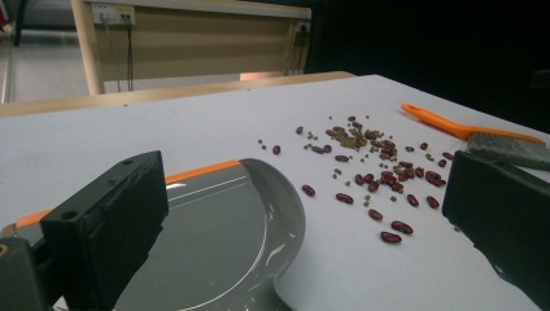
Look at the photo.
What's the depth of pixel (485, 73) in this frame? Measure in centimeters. about 84.6 centimeters
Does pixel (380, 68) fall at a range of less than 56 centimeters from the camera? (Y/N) N
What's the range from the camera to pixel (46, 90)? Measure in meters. about 1.876 meters
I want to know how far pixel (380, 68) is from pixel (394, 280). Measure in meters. about 1.158 meters
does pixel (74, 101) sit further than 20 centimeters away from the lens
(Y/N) Y
